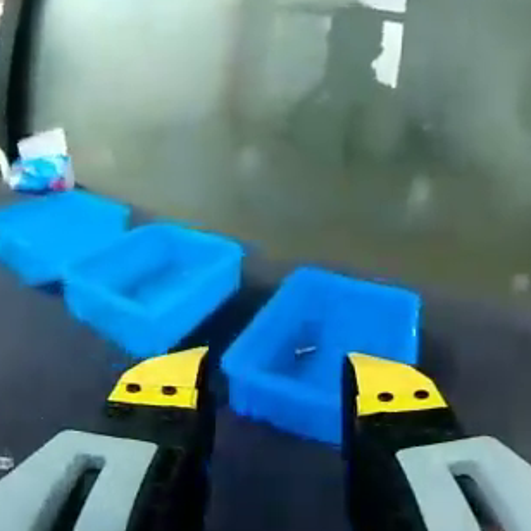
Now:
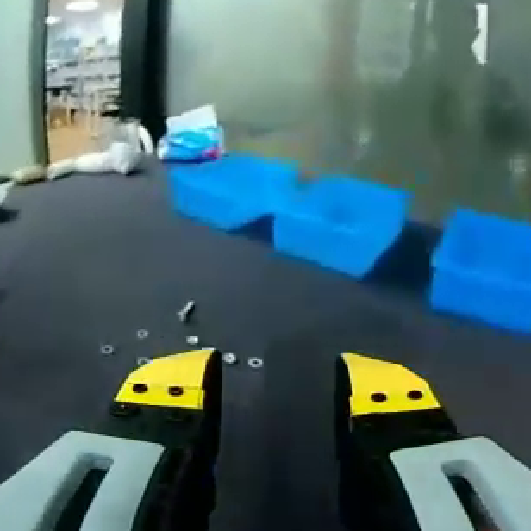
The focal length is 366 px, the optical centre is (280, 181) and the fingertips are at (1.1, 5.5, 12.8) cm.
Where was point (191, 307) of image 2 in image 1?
out of view
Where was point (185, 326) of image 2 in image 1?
out of view
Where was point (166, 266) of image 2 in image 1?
out of view
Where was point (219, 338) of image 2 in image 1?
out of view
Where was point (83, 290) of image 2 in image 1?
out of view
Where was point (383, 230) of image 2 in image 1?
[208, 292]
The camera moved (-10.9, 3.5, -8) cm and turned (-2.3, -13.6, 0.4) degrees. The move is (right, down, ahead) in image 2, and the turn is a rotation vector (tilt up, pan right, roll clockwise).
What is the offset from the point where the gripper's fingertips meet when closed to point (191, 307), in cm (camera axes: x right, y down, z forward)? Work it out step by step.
Match in image 1: out of view, so can't triangulate
Depth: about 28.7 cm
Right of the camera: about -7.5 cm
Down from the camera: about 10.5 cm
From the fingertips = (right, down, depth) - fingertips = (-7.5, 10.5, 28.7) - (1.1, 5.5, 12.8) = (-8.6, 5.0, 15.9) cm
Between the fingers? no
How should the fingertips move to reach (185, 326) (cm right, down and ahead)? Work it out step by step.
Match in image 1: out of view, so can't triangulate
Depth: about 26.4 cm
Right of the camera: about -7.5 cm
Down from the camera: about 11.3 cm
From the fingertips = (right, down, depth) - fingertips = (-7.5, 11.3, 26.4) - (1.1, 5.5, 12.8) = (-8.6, 5.8, 13.6) cm
Between the fingers? no
